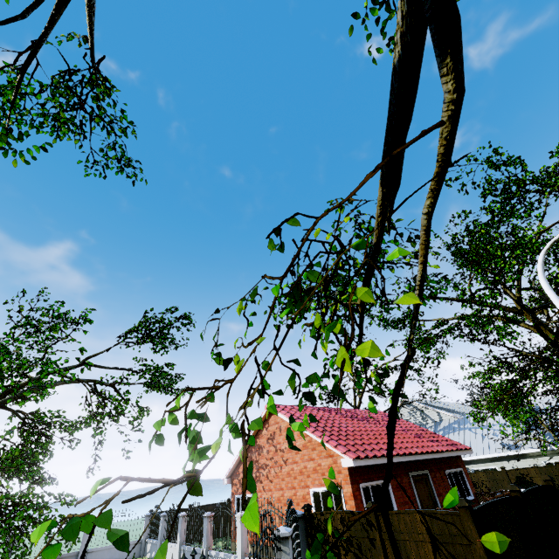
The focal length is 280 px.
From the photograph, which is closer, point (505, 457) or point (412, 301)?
point (412, 301)

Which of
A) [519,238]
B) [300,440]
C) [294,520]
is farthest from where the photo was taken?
[300,440]

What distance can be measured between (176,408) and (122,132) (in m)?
7.10

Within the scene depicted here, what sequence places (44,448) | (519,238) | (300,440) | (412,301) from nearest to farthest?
(412,301) < (519,238) < (300,440) < (44,448)

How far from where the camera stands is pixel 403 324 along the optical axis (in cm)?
2052

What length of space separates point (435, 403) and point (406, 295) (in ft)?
128

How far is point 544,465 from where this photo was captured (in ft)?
61.3

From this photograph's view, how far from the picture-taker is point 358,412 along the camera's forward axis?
19344mm

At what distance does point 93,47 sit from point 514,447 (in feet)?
104

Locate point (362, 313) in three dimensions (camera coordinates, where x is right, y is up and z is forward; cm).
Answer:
(95, -38, 319)

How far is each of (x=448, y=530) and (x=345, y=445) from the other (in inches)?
253

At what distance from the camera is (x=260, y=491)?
15328 mm

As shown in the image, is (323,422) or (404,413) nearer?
(323,422)

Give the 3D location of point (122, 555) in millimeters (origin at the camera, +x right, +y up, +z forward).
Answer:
(-10263, -18097, 18297)

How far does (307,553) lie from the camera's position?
2184 mm

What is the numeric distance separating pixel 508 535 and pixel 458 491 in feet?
36.1

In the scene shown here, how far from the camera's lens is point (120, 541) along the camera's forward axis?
3.49 ft

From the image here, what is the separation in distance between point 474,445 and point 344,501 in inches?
766

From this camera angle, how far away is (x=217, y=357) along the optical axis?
9.55ft

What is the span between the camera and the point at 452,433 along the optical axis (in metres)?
26.4

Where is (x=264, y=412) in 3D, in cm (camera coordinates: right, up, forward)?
(-90, -789, 1655)

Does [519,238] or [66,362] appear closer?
[519,238]

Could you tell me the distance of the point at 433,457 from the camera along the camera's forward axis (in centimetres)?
1415
